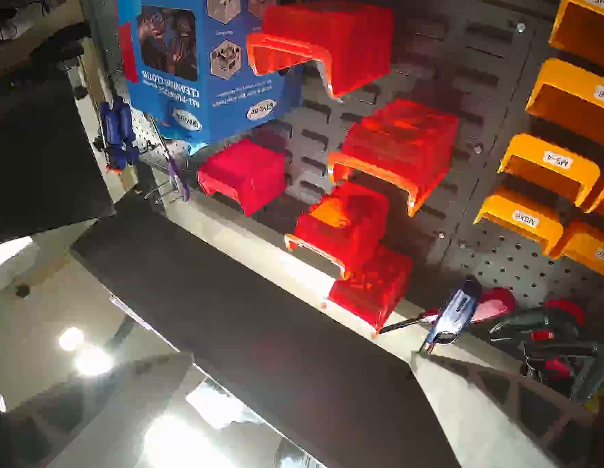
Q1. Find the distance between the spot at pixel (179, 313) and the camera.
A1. 81.6 cm, roughly.

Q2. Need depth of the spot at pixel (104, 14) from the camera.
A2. I'd say 71.5 cm.

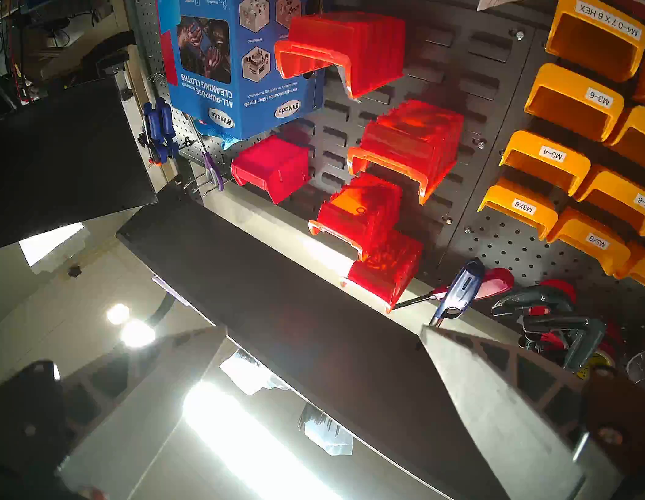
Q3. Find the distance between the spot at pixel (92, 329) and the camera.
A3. 209.7 cm, roughly.

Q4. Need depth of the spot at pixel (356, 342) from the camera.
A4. I'd say 75.4 cm.

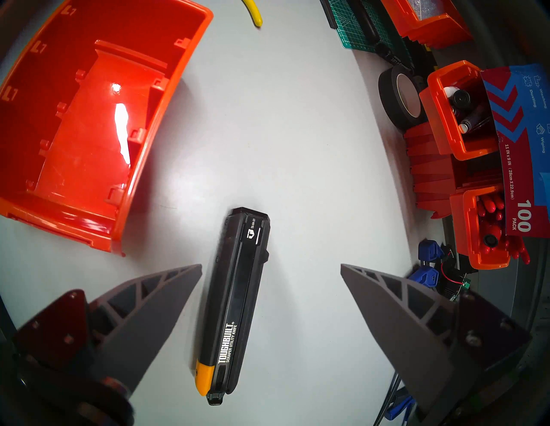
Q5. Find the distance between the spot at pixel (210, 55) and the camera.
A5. 18.5 cm, roughly.

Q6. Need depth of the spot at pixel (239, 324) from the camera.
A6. I'd say 16.3 cm.

